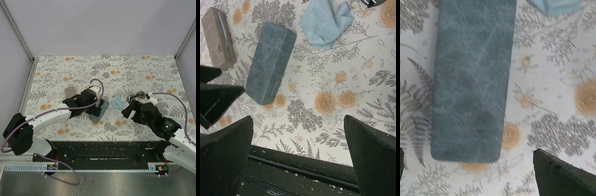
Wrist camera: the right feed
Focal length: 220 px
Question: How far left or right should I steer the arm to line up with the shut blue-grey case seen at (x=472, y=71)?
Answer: Something like 0.3 centimeters right.

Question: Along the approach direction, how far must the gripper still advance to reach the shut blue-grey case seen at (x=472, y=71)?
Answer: 7.9 centimeters in the pointing direction.

